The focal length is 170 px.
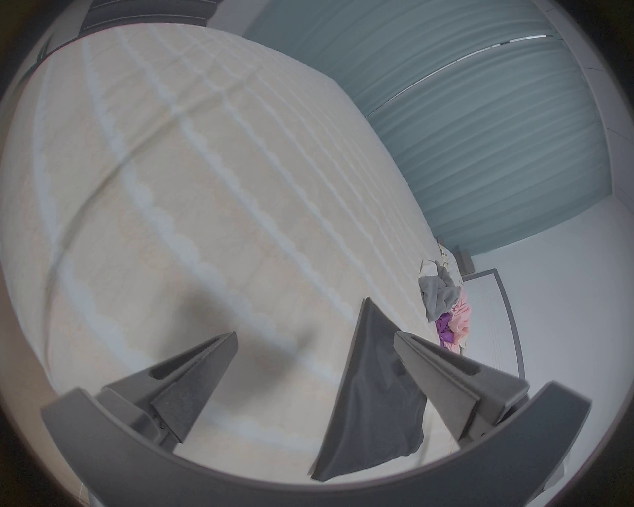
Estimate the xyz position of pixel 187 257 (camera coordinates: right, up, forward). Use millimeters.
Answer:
(-95, -3, 108)

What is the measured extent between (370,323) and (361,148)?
530 millimetres

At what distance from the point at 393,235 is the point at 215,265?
0.412 meters

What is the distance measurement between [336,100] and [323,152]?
1.834 feet

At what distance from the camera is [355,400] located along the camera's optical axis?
0.156 metres

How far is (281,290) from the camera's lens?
156 mm

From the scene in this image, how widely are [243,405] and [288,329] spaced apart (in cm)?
7.4

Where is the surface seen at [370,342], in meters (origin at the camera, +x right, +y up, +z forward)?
(0.072, -0.117, 0.207)

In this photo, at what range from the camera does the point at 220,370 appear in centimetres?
7.1

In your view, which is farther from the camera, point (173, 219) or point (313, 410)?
point (313, 410)

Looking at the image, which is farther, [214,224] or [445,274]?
[445,274]

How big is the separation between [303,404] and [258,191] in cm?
21.8

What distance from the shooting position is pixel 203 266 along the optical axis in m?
0.115

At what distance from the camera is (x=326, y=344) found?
171 millimetres

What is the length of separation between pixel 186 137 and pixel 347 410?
0.330m

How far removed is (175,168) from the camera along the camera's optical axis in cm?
11.3

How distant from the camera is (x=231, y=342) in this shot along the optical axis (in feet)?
0.283

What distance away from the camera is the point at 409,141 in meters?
1.133

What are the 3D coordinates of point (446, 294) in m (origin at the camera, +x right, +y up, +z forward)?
(0.414, -0.130, 0.456)

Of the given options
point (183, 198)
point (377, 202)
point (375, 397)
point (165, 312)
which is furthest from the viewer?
point (377, 202)

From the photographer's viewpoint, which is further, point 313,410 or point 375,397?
point 375,397

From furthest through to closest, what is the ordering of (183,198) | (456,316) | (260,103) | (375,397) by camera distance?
(456,316) → (260,103) → (375,397) → (183,198)

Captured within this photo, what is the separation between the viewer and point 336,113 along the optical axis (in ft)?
1.576
